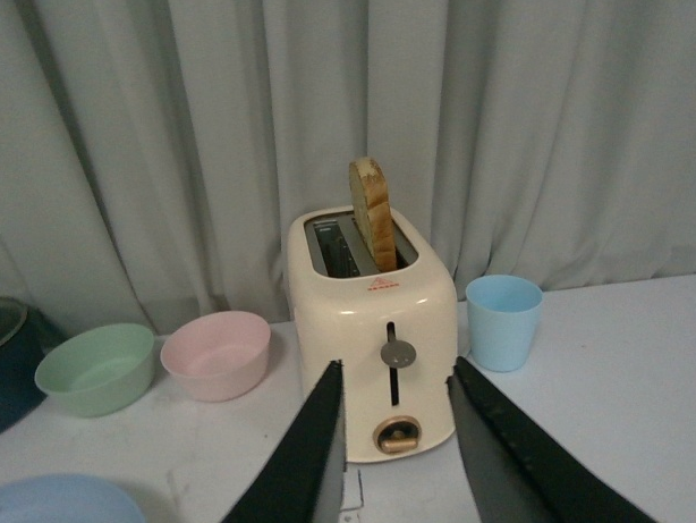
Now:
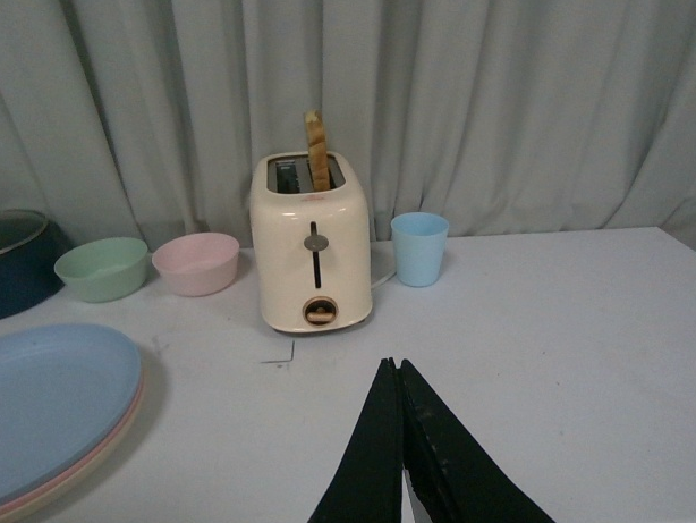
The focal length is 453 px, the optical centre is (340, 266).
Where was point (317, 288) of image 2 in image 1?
[394, 406]
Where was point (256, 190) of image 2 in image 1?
[299, 270]
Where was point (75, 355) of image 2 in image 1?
[60, 516]
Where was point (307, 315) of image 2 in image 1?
[381, 443]
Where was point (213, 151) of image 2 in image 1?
[232, 213]
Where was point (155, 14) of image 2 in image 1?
[154, 47]
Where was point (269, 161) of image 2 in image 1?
[305, 223]
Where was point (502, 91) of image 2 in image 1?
[593, 117]
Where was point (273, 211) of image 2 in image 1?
[331, 308]
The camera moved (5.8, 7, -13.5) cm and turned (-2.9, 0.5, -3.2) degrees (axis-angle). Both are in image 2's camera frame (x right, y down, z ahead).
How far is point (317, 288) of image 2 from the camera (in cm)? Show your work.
Same point in image 1: (394, 406)
Lens distortion: small
With the camera's turn undone = (394, 406) rotated by (2.9, -0.5, 3.2) degrees = (382, 384)
Shift in y = 384 − 288 = 96 px
Pixels from centre = 384 − 266 = 118 px
Depth = (focal length × move down − pixels from centre × move ahead) ÷ shift = (453 × 7 − 118 × (-13.5)) ÷ 96 = (3171 − (-1593)) ÷ 96 = 4764 ÷ 96 = 49.6 cm
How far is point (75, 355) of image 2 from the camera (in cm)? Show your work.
Same point in image 1: (60, 516)
Lens distortion: small
With the camera's turn undone = (60, 516) rotated by (2.9, -0.5, 3.2) degrees = (49, 473)
Shift in y = 473 − 355 = 118 px
Pixels from centre = 473 − 266 = 207 px
Depth = (focal length × move down − pixels from centre × move ahead) ÷ shift = (453 × 7 − 207 × (-13.5)) ÷ 118 = (3171 − (-2794.5)) ÷ 118 = 5965.5 ÷ 118 = 50.6 cm
